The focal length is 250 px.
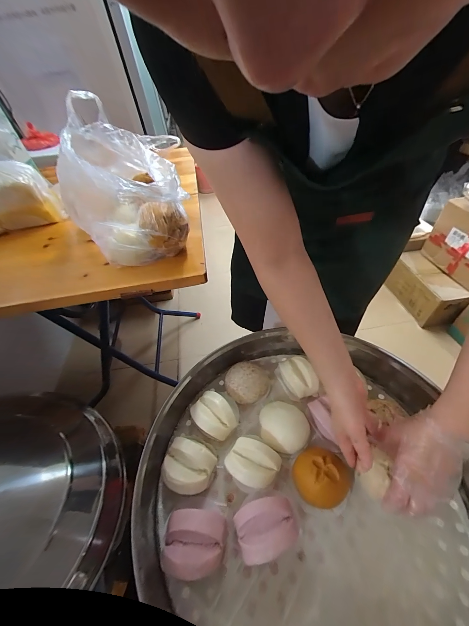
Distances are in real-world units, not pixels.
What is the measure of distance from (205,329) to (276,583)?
1.056 meters

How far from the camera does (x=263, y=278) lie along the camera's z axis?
0.347m

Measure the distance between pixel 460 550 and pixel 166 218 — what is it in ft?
2.114

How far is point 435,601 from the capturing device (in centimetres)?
32.0

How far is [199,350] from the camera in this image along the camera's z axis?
1287 mm

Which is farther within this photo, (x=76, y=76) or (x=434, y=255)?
(x=434, y=255)

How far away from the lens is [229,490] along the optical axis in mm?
423

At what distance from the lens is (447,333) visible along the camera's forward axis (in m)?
1.186

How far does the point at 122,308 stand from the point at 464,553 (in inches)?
49.07

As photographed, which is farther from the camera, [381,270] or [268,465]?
[381,270]

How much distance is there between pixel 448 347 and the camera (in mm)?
1174

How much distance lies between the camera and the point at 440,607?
317 mm

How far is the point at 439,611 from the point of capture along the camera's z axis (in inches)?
12.37

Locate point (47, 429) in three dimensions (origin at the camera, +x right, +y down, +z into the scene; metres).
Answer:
(-0.472, 0.294, 0.627)

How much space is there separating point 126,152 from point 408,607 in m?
0.828

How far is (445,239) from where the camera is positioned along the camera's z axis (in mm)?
1169

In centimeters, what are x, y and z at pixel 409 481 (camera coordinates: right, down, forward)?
(23.4, 22.5, 33.2)

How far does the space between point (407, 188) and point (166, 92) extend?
40.0 cm

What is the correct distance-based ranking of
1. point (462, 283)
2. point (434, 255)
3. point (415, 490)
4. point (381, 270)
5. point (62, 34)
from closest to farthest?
point (415, 490) < point (381, 270) < point (62, 34) < point (462, 283) < point (434, 255)

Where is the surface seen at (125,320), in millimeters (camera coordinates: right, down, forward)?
(-531, 37, 1205)

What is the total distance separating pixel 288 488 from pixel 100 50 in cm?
147.0

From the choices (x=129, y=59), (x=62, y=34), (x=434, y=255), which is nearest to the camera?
(x=62, y=34)

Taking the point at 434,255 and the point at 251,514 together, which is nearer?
the point at 251,514
